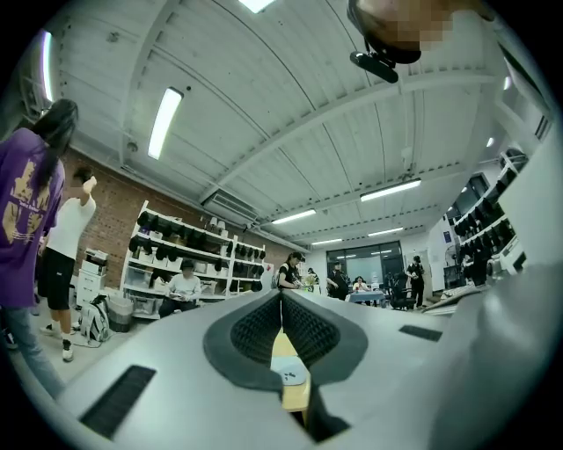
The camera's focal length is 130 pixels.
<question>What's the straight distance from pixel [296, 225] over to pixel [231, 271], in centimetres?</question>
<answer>274.0cm</answer>
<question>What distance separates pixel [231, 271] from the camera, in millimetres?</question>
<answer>2816mm</answer>
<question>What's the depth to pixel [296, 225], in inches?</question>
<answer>185.5in</answer>
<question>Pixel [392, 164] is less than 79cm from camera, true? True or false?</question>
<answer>false</answer>
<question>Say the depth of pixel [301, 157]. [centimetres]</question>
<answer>207.0cm</answer>
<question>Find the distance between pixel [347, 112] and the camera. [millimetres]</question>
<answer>1268mm</answer>
